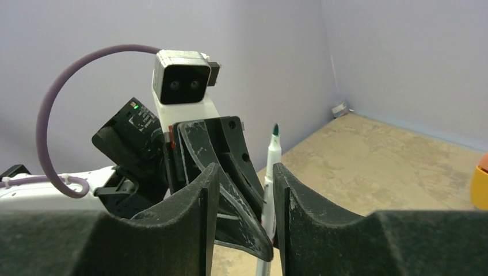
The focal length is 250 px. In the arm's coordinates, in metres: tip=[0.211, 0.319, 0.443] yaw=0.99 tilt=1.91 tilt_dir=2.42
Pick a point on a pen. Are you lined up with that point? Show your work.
Pen: pixel (268, 218)
Spot straight below the gripper: (268, 213)
Error right in the image ≈ -0.001 m
Error up in the image ≈ -0.003 m
Image right, in the arm's axes = (cos(yaw), sin(yaw)) = (cos(0.99), sin(0.99)) = (0.549, 0.836)
Image up, in the arm's axes = (-sin(yaw), cos(yaw)) = (-0.836, 0.549)
Move = error right × image right + error up × image up = -0.001 × (0.549, 0.836) + (-0.003) × (-0.836, 0.549) = (0.002, -0.002) m
Goal = tip + move = (0.211, 0.319) + (0.002, -0.002) = (0.213, 0.317) m
Length of the move = √(0.002² + (-0.002)²) = 0.003 m
Lined up (within 0.02 m)? 0.003 < 0.02, so yes
